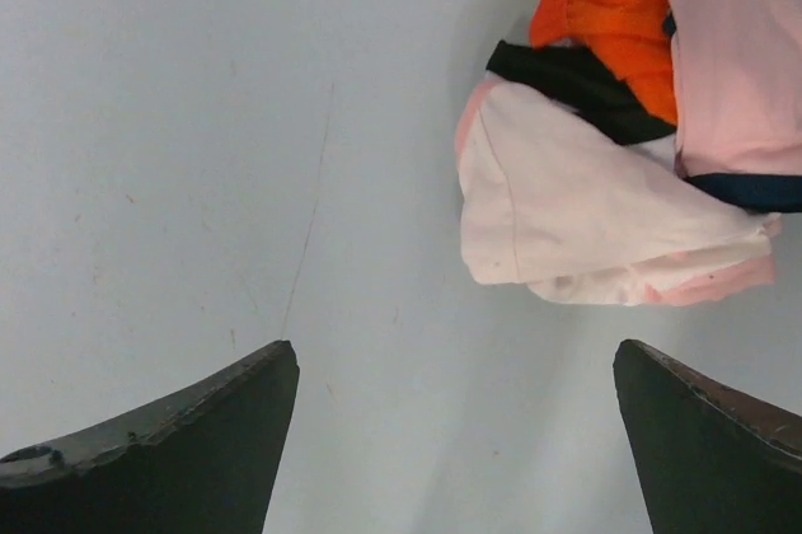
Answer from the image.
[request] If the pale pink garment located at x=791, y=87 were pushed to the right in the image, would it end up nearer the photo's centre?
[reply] no
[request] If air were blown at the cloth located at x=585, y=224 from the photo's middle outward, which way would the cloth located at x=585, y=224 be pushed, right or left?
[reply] right
